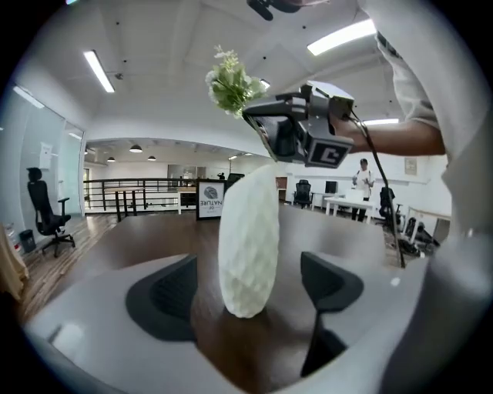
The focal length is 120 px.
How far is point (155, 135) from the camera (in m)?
2.396
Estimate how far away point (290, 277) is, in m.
0.200
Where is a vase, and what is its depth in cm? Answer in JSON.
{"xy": [249, 228], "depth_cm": 11.9}
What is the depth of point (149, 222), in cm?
43.2
